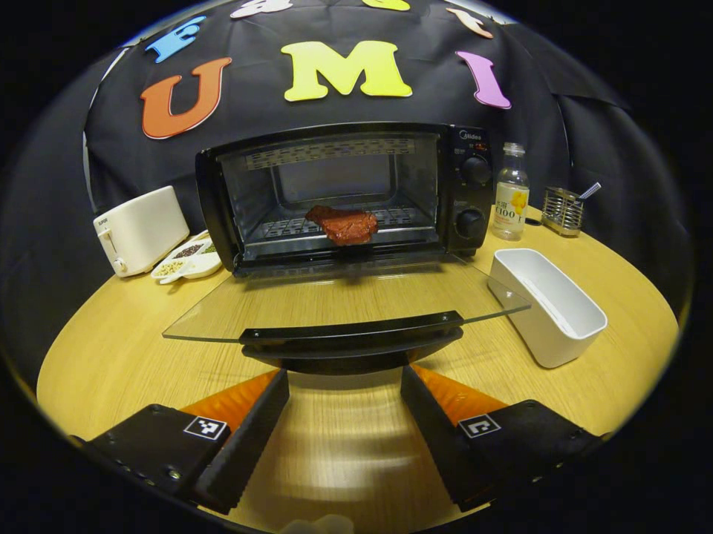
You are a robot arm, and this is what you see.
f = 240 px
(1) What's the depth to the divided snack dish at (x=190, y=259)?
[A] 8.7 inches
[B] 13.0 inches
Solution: [B]
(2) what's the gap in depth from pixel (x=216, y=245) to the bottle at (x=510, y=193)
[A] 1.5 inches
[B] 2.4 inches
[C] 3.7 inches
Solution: [A]
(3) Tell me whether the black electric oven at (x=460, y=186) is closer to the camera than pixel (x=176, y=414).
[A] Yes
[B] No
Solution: [B]
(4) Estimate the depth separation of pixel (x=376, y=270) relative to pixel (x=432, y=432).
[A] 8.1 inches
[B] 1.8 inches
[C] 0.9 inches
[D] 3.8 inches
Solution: [A]
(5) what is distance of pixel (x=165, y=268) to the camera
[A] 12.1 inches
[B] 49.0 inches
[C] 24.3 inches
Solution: [A]
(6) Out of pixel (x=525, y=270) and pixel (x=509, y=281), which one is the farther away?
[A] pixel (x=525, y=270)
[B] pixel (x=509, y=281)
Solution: [A]
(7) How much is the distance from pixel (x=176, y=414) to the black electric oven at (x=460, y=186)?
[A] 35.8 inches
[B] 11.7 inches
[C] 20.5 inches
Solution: [B]
